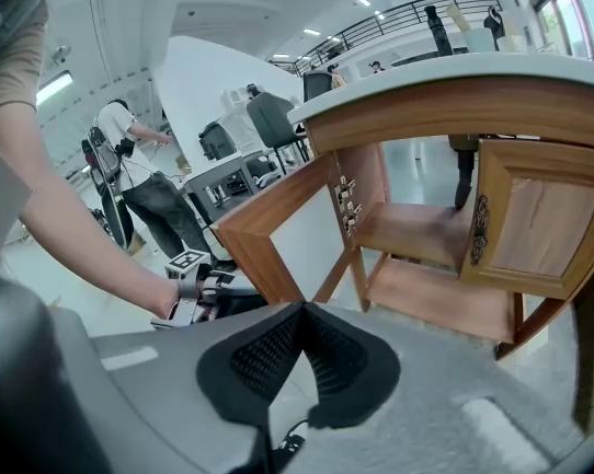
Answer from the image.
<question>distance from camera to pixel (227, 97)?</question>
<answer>247.7 centimeters.</answer>
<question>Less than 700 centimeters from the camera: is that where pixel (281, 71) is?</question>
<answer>yes</answer>
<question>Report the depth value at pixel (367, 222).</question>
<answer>The camera is 46.7 centimeters from pixel (367, 222).</answer>
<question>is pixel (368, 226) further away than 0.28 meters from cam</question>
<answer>yes</answer>
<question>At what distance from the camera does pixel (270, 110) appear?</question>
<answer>The camera is 99.3 centimeters from pixel (270, 110).</answer>
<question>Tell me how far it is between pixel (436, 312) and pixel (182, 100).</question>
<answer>That's roughly 367.9 centimeters.</answer>
